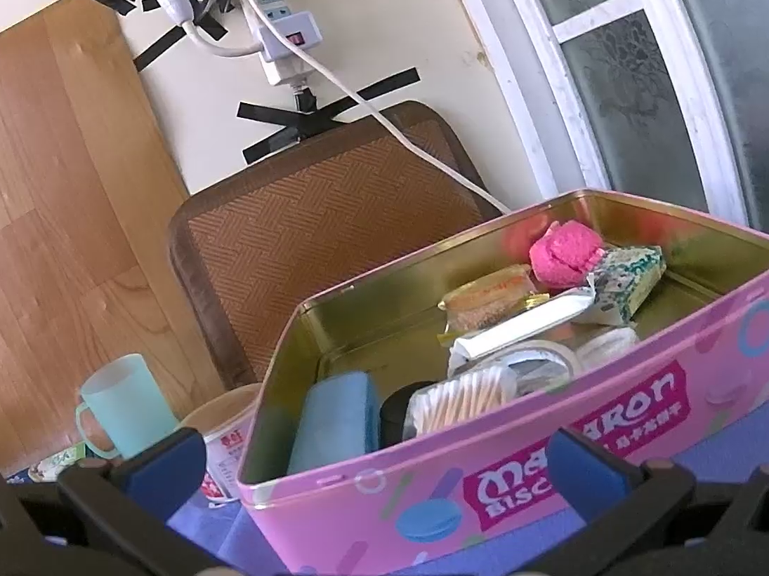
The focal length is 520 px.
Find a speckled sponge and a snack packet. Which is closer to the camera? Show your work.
Speckled sponge: at (627, 271), depth ≈ 36.0 cm
Snack packet: at (491, 295), depth ≈ 43.4 cm
Compare the depths: 36.0 < 43.4
Closer to the camera: speckled sponge
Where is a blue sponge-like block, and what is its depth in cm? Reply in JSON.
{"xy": [332, 422], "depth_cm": 31.1}
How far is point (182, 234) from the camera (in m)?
0.559
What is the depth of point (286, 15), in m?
0.535
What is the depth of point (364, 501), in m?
0.211
